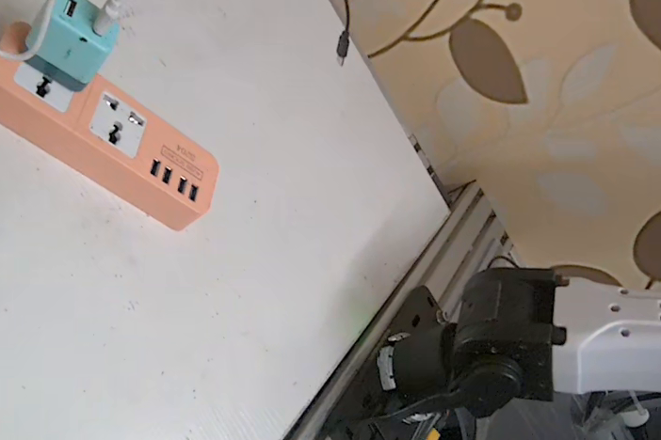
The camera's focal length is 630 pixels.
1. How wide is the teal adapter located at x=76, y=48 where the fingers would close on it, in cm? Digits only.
3.5
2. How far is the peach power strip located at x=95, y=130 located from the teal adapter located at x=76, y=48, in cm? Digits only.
5.0
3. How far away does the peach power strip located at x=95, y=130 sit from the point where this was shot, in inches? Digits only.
15.3
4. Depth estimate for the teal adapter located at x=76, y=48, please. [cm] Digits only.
35.5
